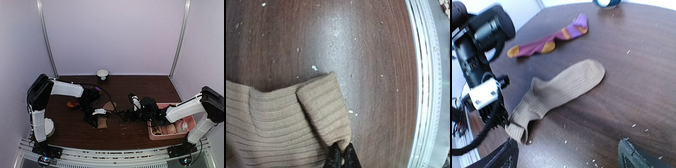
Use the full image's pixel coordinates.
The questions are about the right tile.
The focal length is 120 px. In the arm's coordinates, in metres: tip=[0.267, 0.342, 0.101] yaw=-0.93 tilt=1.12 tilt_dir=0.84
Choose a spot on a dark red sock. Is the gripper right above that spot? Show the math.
Dark red sock: pixel (547, 43)
Where the gripper would land: (589, 152)
Gap right in the image ≈ -0.083 m
Gap up in the image ≈ 0.287 m
Image right, in the arm's axes = (cos(yaw), sin(yaw)) = (cos(-0.93), sin(-0.93)) = (0.598, -0.802)
Image up, in the arm's axes = (-sin(yaw), cos(yaw)) = (0.802, 0.598)
Move = gap right × image right + gap up × image up = -0.083 × (0.598, -0.802) + 0.287 × (0.802, 0.598) = (0.181, 0.238) m
Target = tip + move = (0.267, 0.342) + (0.181, 0.238) = (0.448, 0.580) m
Length of the move = √(0.181² + 0.238²) = 0.299 m
Lined up (within 0.02 m)? 0.299 ≥ 0.02, so no
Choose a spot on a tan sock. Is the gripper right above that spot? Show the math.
Tan sock: pixel (560, 88)
Where the gripper would land: (589, 152)
Gap right in the image ≈ -0.043 m
Gap up in the image ≈ 0.124 m
Image right, in the arm's axes = (cos(yaw), sin(yaw)) = (cos(-0.93), sin(-0.93)) = (0.598, -0.802)
Image up, in the arm's axes = (-sin(yaw), cos(yaw)) = (0.802, 0.598)
Move = gap right × image right + gap up × image up = -0.043 × (0.598, -0.802) + 0.124 × (0.802, 0.598) = (0.074, 0.109) m
Target = tip + move = (0.267, 0.342) + (0.074, 0.109) = (0.341, 0.451) m
Length of the move = √(0.074² + 0.109²) = 0.132 m
Lined up (within 0.02 m)? 0.132 ≥ 0.02, so no
